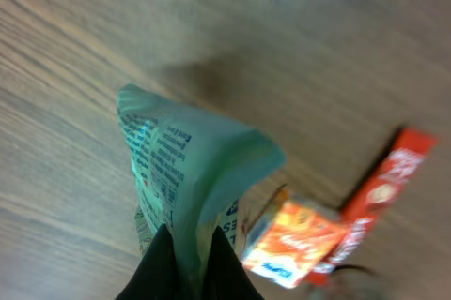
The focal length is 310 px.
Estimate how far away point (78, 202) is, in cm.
27.3
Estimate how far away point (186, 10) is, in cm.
21.0
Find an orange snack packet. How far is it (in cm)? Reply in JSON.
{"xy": [295, 234], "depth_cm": 25.1}
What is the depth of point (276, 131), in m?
0.24
